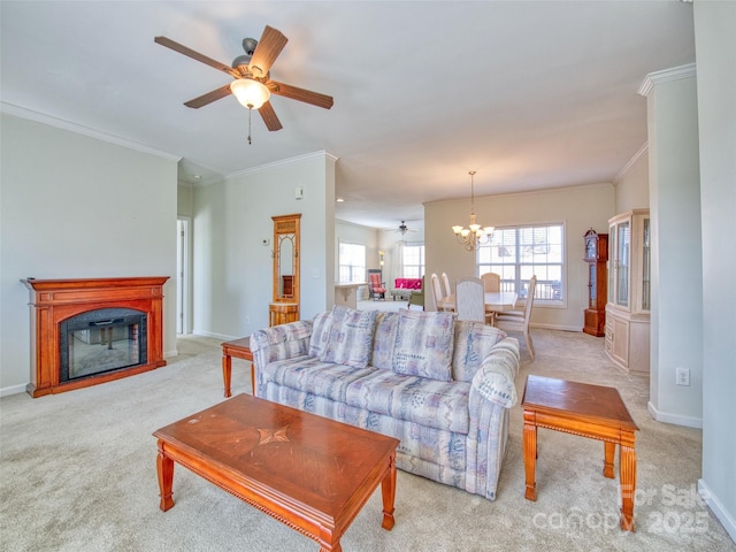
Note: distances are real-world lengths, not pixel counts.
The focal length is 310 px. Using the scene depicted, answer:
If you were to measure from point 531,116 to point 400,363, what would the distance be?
2747mm

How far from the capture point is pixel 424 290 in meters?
7.18

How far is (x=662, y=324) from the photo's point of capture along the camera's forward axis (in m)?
2.38

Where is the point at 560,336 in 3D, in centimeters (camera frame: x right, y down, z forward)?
(328, 103, 531)

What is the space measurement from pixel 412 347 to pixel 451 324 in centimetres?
31

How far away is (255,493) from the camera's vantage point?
1111 millimetres

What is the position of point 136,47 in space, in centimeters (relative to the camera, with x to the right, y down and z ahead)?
(-158, -155, 212)

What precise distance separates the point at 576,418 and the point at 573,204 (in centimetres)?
559

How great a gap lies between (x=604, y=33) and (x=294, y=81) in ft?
7.10

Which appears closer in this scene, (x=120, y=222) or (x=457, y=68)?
(x=457, y=68)

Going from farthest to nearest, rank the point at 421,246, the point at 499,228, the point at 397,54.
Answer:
the point at 421,246
the point at 499,228
the point at 397,54

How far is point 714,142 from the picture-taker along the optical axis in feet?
4.95

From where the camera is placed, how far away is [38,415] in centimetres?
250

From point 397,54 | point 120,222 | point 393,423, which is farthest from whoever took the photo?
point 120,222

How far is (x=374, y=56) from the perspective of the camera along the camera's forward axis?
2.21m

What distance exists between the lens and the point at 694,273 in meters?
2.29

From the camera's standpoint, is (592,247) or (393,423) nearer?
(393,423)

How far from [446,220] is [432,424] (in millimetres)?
5842

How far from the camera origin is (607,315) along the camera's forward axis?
4.25 meters

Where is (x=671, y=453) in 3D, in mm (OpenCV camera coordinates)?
(1913, 1121, 1970)

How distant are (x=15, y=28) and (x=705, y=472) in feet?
15.4

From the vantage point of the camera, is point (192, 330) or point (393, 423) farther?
point (192, 330)

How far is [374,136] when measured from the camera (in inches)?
140
